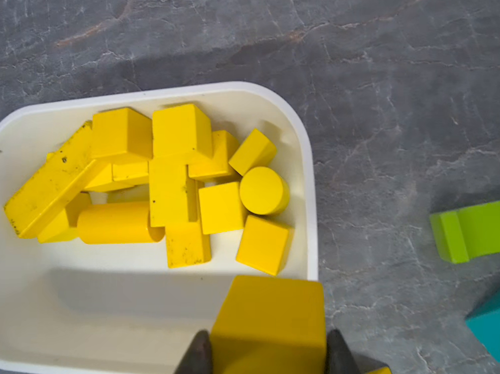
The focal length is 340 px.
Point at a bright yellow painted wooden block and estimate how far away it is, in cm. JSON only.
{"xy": [270, 301], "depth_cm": 9.8}
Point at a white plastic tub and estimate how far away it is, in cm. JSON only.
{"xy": [72, 372], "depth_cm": 19.9}
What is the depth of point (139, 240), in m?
0.247
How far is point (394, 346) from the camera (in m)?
0.223
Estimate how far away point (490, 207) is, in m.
0.213
